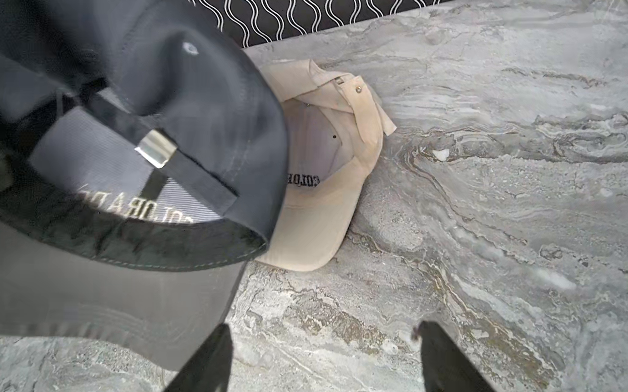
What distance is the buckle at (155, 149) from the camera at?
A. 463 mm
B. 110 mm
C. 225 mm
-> C
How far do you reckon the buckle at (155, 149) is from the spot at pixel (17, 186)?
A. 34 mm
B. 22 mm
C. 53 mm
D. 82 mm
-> D
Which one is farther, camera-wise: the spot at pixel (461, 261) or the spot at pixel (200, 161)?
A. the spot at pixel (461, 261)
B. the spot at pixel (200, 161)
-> A
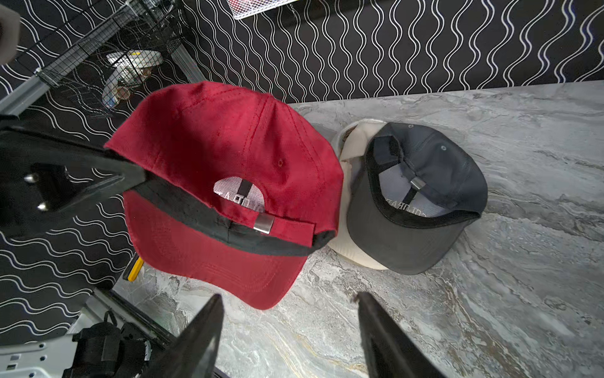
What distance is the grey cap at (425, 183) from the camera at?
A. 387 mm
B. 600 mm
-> A
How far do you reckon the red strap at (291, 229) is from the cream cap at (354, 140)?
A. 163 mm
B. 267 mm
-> B
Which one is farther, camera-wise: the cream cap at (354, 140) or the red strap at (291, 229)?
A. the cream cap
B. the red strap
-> A
